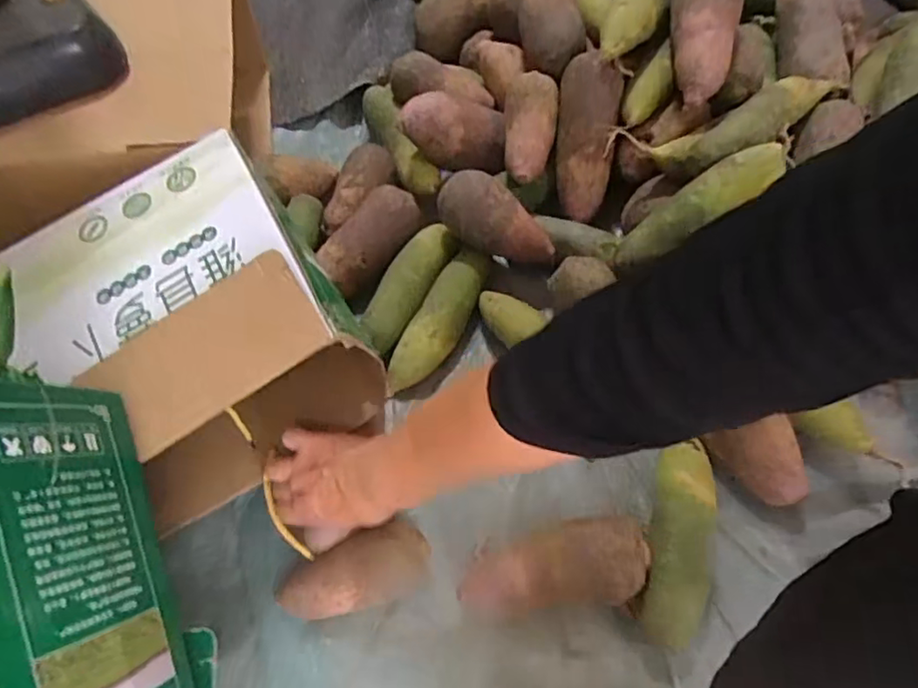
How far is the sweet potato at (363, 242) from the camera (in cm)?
68.0
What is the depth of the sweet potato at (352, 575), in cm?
54.2
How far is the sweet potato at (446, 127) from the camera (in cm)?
73.0
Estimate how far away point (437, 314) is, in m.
0.637
